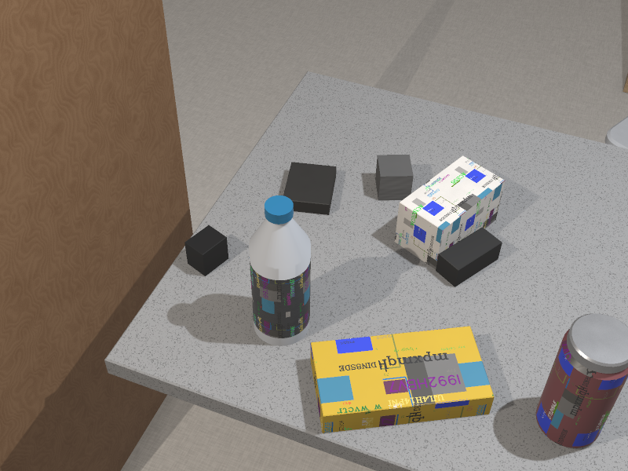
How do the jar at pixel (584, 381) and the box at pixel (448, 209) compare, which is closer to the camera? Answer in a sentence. That would be the jar.
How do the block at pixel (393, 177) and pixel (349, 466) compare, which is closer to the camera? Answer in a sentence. That would be the block at pixel (393, 177).
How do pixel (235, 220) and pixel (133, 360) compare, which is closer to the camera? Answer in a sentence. That would be pixel (133, 360).
